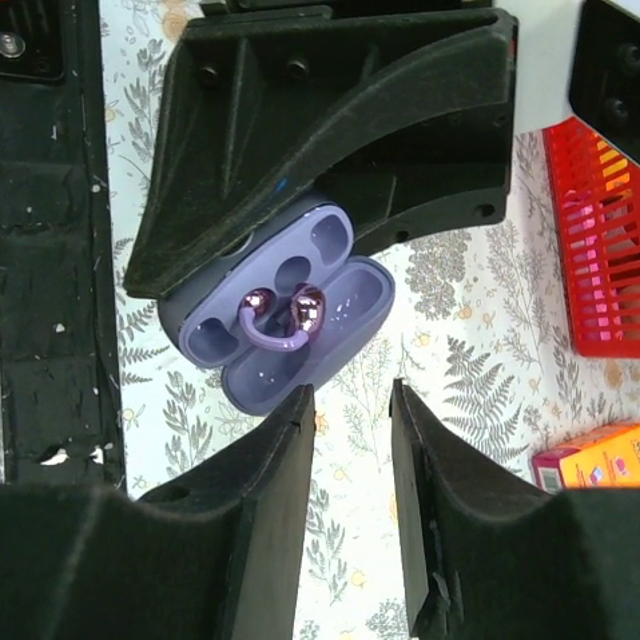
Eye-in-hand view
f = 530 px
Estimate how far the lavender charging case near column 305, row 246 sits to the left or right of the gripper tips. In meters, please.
Left 0.014 m.
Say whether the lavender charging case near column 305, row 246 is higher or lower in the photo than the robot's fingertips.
Higher.
